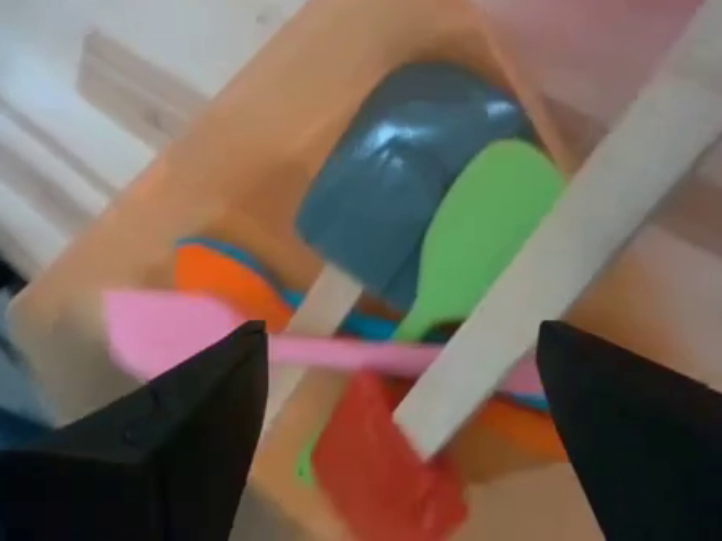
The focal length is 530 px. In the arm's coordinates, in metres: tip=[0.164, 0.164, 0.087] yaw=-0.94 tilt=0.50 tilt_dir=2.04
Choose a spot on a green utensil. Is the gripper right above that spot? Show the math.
Green utensil: at (504, 192)
Going straight down, the gripper lands at: (491, 258)
Offset right in the image ~ 0.003 m
Offset up in the image ~ 0.020 m
Image right, in the arm's axes = (cos(yaw), sin(yaw)) = (cos(-0.94), sin(-0.94)) = (0.590, -0.808)
Image up, in the arm's axes = (-sin(yaw), cos(yaw)) = (0.808, 0.590)
Move = offset right * image right + offset up * image up = 0.003 * (0.590, -0.808) + 0.020 * (0.808, 0.590) = (0.018, 0.009) m
New position = tip + move = (0.164, 0.164) + (0.018, 0.009) = (0.182, 0.173) m
Distance to move = sqrt(0.018**2 + 0.009**2) = 0.02012 m
Lined up (within 0.02 m)? 0.02012 >= 0.02, so no
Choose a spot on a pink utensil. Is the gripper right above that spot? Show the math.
Pink utensil: at (165, 324)
Going straight down, the gripper lands at: (491, 258)
Offset right in the image ~ -0.135 m
Offset up in the image ~ -0.046 m
Image right, in the arm's axes = (cos(yaw), sin(yaw)) = (cos(-0.94), sin(-0.94)) = (0.590, -0.808)
Image up, in the arm's axes = (-sin(yaw), cos(yaw)) = (0.808, 0.590)
Move = offset right * image right + offset up * image up = -0.135 * (0.590, -0.808) + (-0.046) * (0.808, 0.590) = (-0.117, 0.082) m
New position = tip + move = (0.164, 0.164) + (-0.117, 0.082) = (0.047, 0.246) m
Distance to move = sqrt((-0.117)**2 + 0.082**2) = 0.143 m
Lined up (within 0.02 m)? 0.143 >= 0.02, so no
